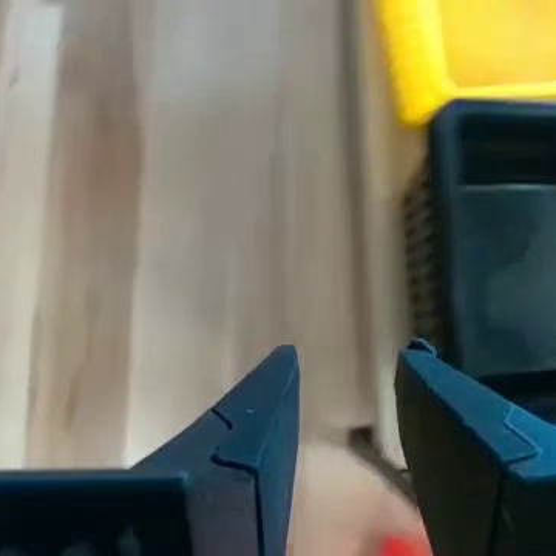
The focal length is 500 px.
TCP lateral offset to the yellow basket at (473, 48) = 8.7 centimetres to the right.
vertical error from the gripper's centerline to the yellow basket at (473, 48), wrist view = 7.9 centimetres up.
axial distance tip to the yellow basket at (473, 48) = 21.9 centimetres.
